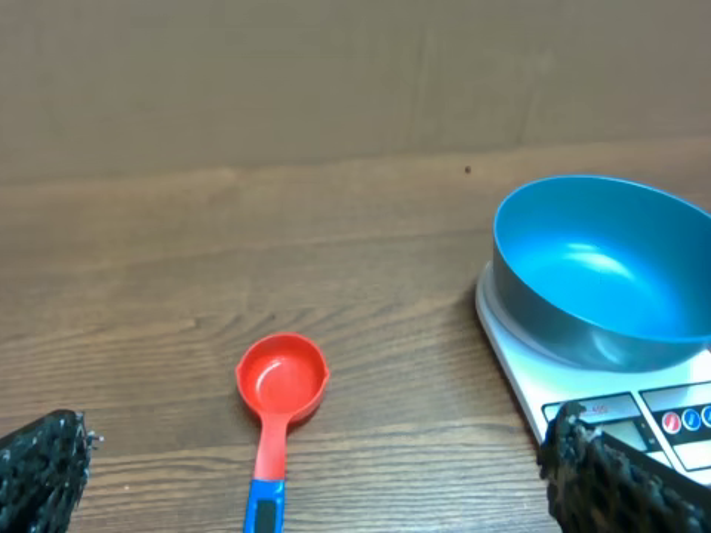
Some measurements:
**Does the TCP fall short of the light blue bowl at (x=631, y=283) after 20 cm along its heading?
A) Yes B) No**
A

**Work out how far the gripper fingertips are from the white scale at (x=677, y=412).
A) 34.3 cm B) 74.5 cm**
A

**The light blue bowl at (x=631, y=283): left or right of the hand?
A) right B) left**
A

